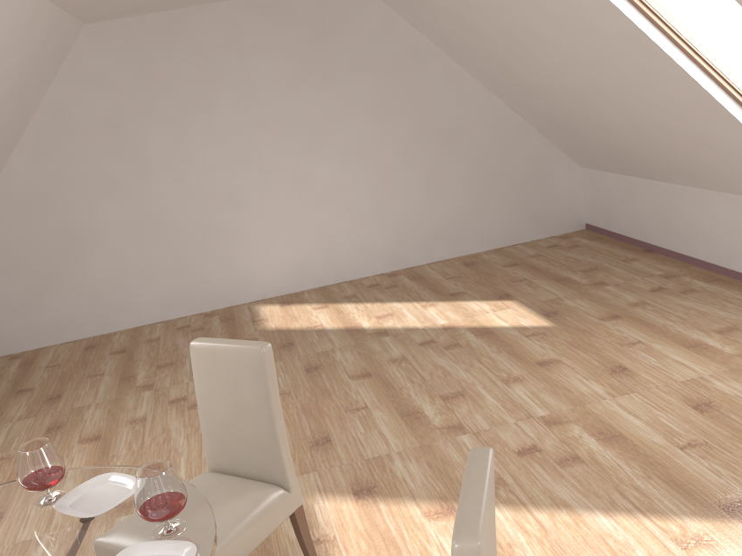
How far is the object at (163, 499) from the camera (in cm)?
205.2
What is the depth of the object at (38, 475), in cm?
234.8
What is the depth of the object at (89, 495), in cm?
230.3
